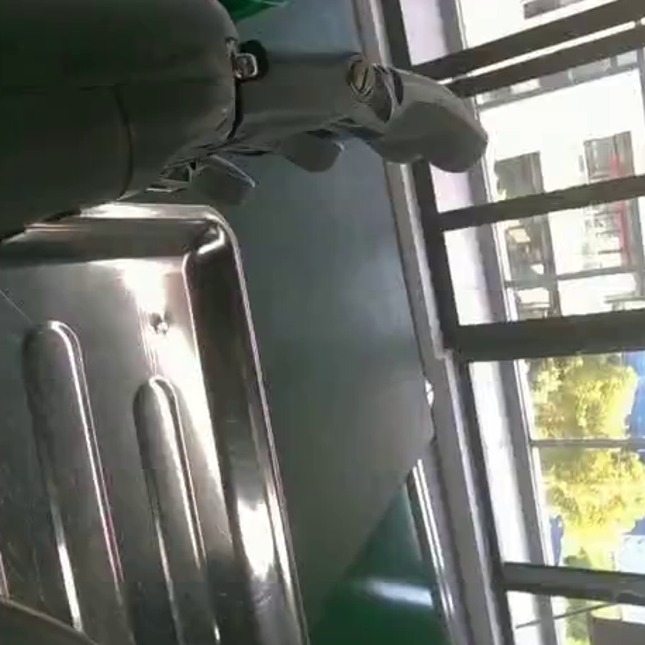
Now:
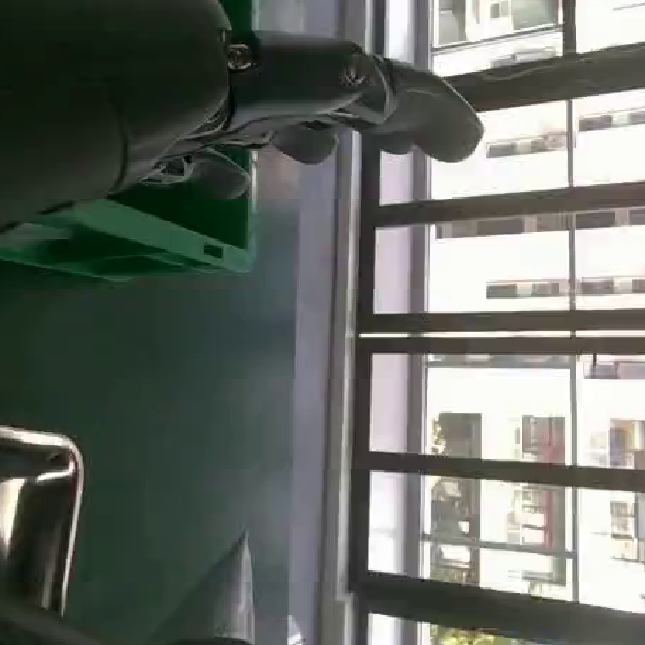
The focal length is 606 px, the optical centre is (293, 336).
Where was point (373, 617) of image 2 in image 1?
[472, 366]
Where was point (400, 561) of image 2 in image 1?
[487, 311]
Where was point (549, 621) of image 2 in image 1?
[635, 332]
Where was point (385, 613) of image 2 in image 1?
[482, 360]
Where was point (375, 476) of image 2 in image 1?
[449, 238]
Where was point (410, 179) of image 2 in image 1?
out of view
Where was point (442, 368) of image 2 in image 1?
[494, 109]
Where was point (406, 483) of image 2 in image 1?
[479, 238]
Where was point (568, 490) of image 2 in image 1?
[642, 204]
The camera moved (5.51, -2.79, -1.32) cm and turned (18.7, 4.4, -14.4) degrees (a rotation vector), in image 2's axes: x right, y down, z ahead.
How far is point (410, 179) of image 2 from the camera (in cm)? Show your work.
Same point in image 1: out of view, so can't triangulate
Estimated depth ≈ 294.0 cm
